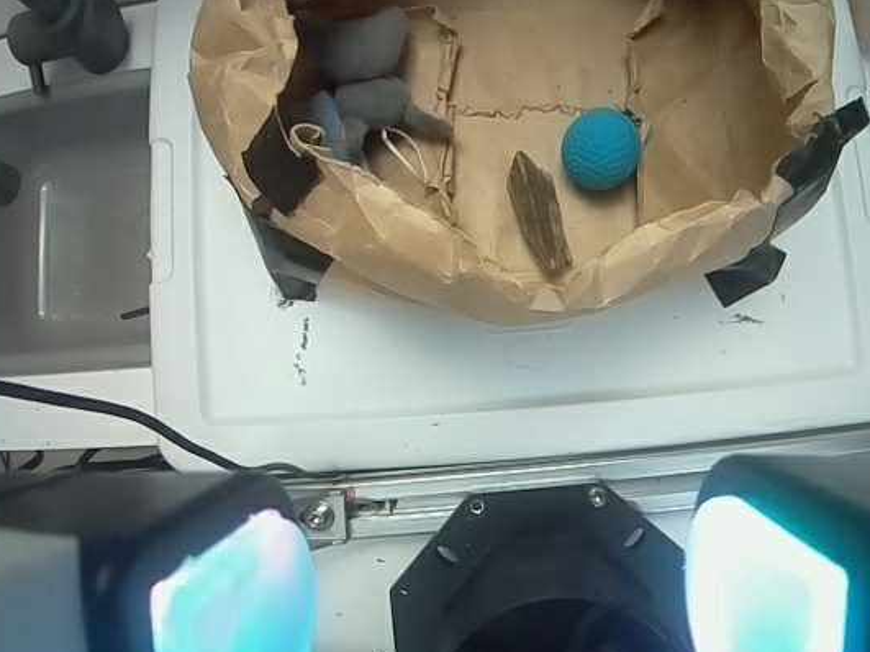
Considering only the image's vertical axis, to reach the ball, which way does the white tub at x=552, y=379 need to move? up
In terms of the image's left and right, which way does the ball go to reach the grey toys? left
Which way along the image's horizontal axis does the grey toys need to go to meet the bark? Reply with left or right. right
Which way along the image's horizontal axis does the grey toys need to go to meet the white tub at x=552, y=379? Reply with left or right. right
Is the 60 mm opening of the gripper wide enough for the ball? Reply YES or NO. YES
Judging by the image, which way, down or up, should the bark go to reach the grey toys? up
